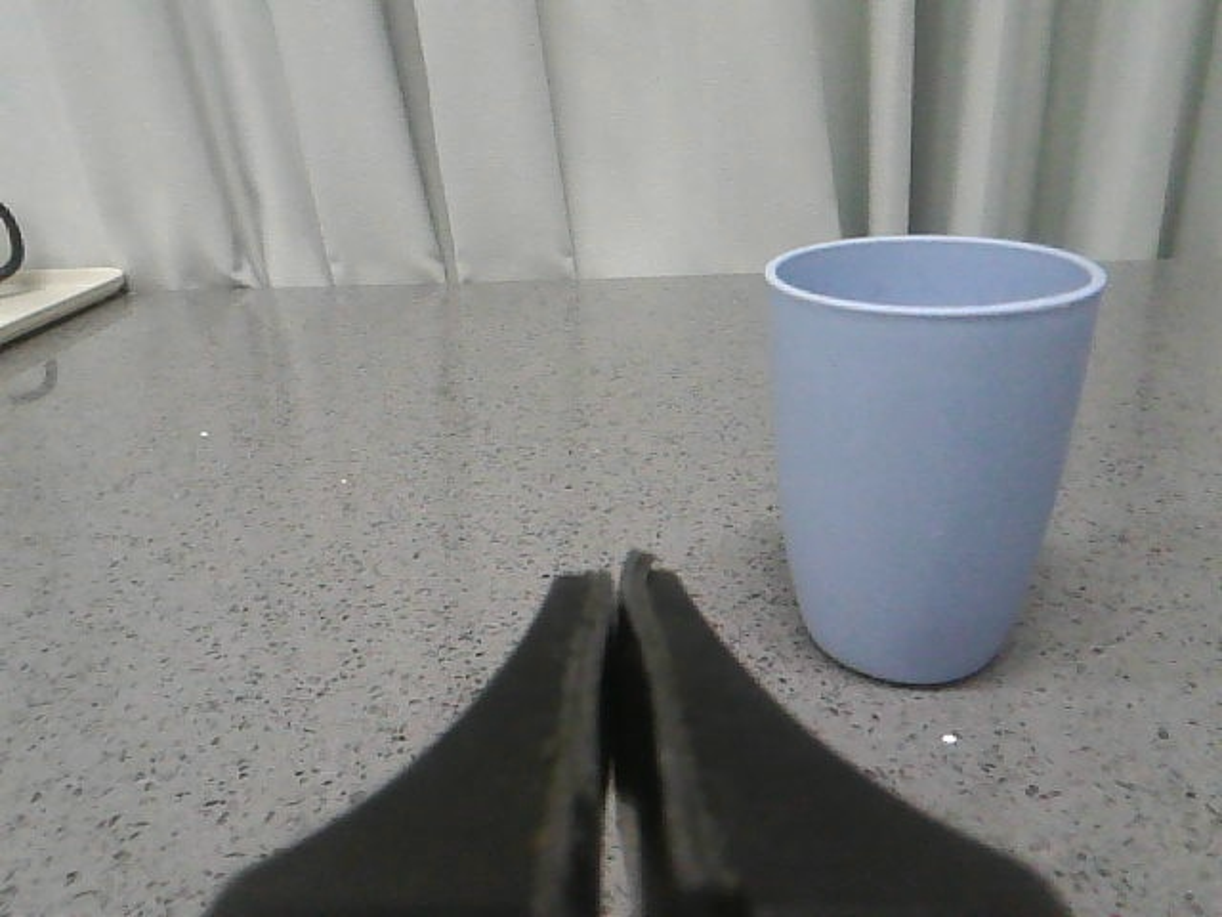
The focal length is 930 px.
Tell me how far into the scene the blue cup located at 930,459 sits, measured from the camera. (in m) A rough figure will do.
0.21 meters
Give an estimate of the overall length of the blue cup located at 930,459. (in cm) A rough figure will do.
12 centimeters
